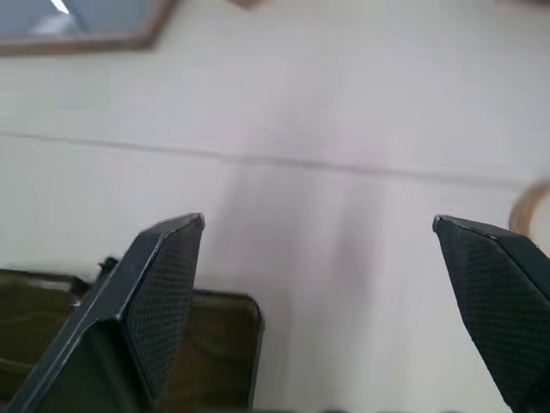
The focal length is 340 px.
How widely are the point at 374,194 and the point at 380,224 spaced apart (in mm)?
24

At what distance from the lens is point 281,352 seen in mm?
177

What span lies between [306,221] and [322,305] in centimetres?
5.6

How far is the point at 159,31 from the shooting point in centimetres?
36.3

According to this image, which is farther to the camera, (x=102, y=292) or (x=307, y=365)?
(x=307, y=365)

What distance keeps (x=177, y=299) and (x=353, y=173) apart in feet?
0.596

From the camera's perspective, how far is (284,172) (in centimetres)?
24.6

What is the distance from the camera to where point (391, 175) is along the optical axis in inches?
9.08

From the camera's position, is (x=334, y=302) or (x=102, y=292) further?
(x=334, y=302)

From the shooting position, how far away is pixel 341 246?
0.208 m

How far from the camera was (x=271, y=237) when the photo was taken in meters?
0.218

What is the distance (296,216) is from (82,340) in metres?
0.178

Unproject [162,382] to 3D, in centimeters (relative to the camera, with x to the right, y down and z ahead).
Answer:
(-2.3, 3.7, 7.1)

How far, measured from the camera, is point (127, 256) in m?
0.069

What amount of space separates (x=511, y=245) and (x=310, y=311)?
0.130 m

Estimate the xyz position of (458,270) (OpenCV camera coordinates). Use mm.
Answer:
(50, 17, 90)

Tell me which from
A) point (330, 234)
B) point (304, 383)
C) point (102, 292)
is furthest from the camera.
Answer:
point (330, 234)

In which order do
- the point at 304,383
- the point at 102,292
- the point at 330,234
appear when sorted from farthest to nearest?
1. the point at 330,234
2. the point at 304,383
3. the point at 102,292

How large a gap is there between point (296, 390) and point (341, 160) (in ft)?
0.495

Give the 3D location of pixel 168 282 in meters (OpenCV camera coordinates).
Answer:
(-0.022, 0.017, 0.073)

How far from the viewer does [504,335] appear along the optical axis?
0.230ft

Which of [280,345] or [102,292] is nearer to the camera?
[102,292]

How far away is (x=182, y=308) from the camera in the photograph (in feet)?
0.271
